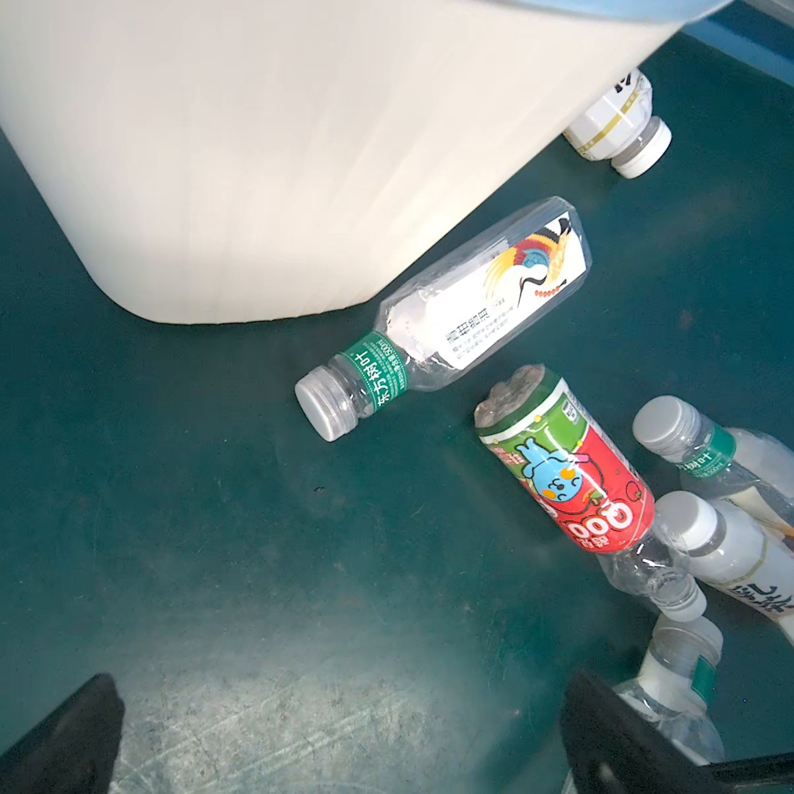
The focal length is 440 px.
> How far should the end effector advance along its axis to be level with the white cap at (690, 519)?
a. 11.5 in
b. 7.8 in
b. 7.8 in
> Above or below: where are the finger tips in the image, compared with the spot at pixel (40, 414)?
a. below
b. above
a. below
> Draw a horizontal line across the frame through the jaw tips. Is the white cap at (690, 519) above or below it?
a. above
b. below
a. above
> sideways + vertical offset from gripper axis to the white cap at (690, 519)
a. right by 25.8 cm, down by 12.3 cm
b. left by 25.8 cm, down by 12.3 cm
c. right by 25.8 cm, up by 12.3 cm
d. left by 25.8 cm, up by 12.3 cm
a. right by 25.8 cm, down by 12.3 cm
